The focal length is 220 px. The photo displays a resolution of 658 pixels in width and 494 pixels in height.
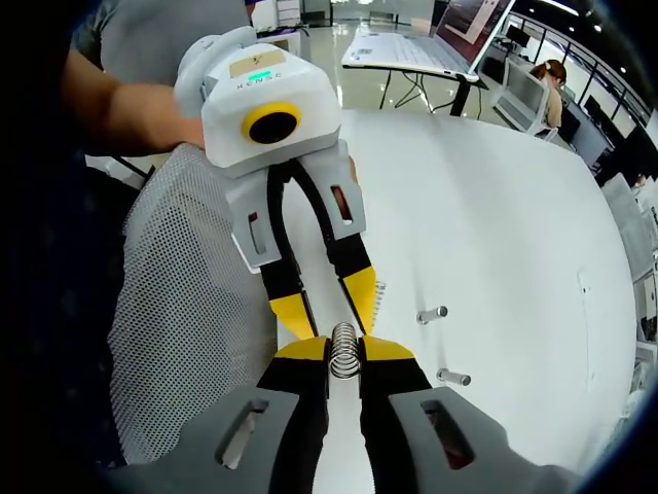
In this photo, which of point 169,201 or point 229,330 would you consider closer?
point 169,201

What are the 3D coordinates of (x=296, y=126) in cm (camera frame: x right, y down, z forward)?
(-1.8, -5.2, 8.6)

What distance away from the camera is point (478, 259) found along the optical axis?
0.266 metres

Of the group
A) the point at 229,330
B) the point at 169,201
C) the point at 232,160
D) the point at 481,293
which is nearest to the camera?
the point at 232,160

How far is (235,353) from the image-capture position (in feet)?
0.674

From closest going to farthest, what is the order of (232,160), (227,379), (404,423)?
(404,423) < (232,160) < (227,379)

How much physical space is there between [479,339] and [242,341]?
29.5 cm

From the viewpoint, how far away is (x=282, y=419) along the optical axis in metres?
0.043

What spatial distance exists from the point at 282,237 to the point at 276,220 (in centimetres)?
1.1

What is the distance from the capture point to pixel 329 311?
244mm

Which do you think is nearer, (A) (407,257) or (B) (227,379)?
(B) (227,379)

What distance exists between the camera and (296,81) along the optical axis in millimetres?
69

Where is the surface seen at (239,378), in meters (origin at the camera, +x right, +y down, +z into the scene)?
(-0.111, 0.152, 0.192)

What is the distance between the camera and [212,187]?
19.8 cm

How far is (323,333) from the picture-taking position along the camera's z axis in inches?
9.14

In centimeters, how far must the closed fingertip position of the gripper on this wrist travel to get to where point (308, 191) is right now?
9.7

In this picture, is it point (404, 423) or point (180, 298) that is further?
point (180, 298)

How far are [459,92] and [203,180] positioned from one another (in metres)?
0.693

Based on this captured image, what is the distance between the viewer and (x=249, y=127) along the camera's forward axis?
0.245ft

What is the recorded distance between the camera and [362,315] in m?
0.129

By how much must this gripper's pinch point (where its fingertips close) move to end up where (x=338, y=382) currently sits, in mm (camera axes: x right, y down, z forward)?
(-3, 93, 81)

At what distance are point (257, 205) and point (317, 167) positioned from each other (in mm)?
43

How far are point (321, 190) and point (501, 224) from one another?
0.328 m

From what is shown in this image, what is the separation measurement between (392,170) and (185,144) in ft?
0.983

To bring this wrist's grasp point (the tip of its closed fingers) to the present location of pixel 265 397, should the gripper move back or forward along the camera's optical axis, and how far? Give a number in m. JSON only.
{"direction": "back", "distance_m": 0.074}

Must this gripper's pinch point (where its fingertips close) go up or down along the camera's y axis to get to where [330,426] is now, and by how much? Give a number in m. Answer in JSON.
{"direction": "down", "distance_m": 0.146}

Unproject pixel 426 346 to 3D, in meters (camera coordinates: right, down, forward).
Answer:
(0.104, 0.122, 0.220)
